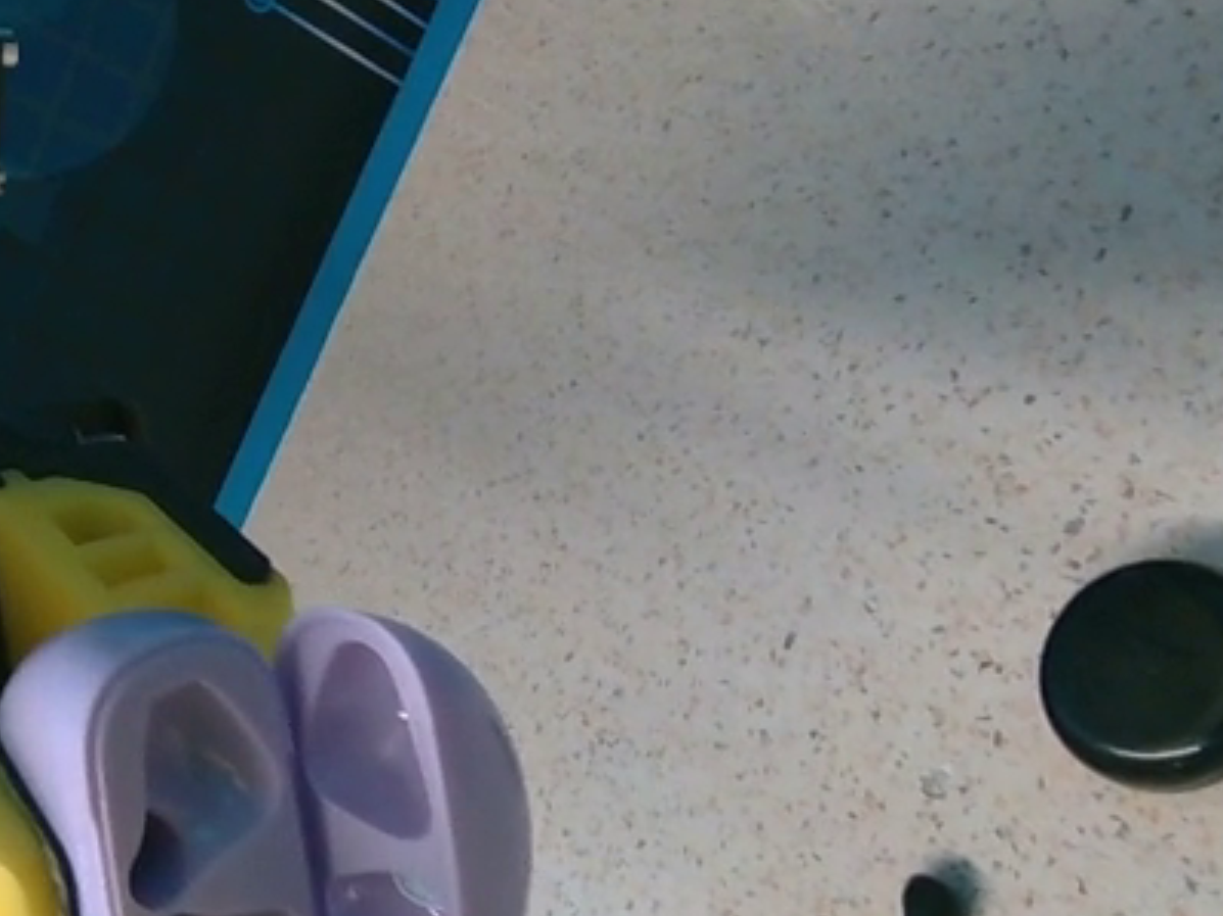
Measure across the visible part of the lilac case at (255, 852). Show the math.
Actual span ≈ 4.0 cm
Edge pixels: (74, 895), (522, 791)
Span in pixels = √((522 - 74)² + (895 - 791)²) = 460 px
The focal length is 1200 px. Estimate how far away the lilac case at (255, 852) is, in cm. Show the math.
Depth = focal length · actual span / span in pixels = 1200 · 4.0 / 460 = 10.4 cm
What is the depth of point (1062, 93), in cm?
33.2
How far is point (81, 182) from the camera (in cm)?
65.7
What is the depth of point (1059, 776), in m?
0.273
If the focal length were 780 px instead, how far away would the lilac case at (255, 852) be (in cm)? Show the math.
Depth = focal length · actual span / span in pixels = 780 · 4.0 / 460 = 6.8 cm
